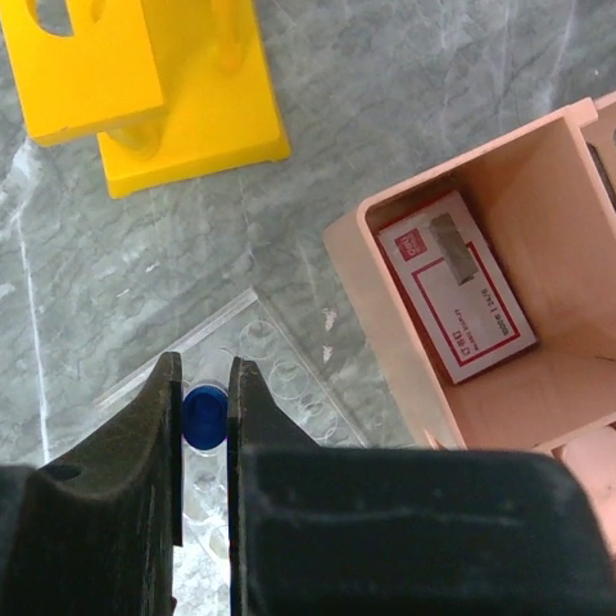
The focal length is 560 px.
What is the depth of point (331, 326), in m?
0.241
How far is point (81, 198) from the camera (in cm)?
24.2
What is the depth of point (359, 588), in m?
0.029
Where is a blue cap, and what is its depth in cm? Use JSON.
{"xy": [207, 398], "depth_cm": 13.7}
